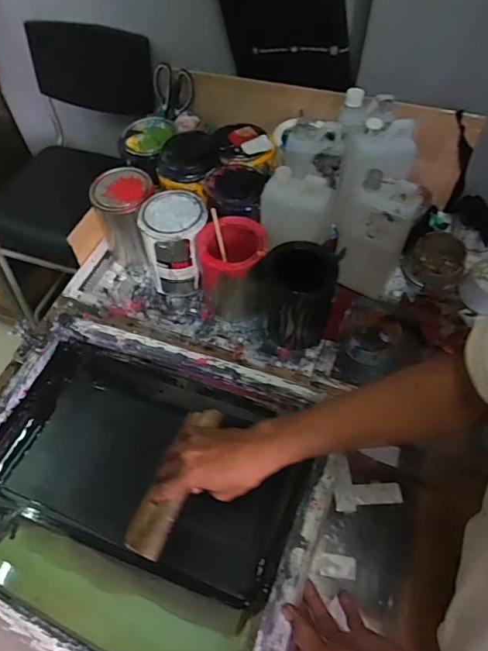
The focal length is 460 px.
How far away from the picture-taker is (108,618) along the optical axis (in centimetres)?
51.1

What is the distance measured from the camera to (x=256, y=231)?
2.375ft

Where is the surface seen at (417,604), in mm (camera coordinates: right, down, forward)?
(206, 332, 554)

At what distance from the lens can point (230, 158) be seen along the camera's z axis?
800 mm

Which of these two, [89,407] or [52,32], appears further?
[52,32]

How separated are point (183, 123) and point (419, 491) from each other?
2.564ft

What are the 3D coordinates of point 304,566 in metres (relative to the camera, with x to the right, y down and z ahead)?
(0.064, 0.260, 0.494)

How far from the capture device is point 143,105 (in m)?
1.09

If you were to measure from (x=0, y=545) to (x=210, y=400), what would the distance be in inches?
13.12

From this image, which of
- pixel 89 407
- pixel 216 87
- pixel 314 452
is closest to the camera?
pixel 314 452

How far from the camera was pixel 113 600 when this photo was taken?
0.52 metres

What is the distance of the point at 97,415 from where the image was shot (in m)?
0.69

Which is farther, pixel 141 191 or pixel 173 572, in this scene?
pixel 141 191

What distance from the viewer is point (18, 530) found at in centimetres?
58.6

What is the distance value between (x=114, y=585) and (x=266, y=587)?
180mm

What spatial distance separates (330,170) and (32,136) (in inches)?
40.11

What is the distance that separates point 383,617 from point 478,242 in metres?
0.63

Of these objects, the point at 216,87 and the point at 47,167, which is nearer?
the point at 216,87

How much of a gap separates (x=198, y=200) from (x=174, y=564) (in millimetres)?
529

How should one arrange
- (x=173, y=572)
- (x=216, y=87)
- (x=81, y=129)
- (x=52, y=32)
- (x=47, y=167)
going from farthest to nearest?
(x=47, y=167) > (x=81, y=129) > (x=52, y=32) > (x=216, y=87) > (x=173, y=572)

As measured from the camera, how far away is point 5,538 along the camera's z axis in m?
0.58

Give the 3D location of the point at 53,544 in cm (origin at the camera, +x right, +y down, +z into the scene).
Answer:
(-24.4, 28.0, 56.9)

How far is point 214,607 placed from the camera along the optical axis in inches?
20.16
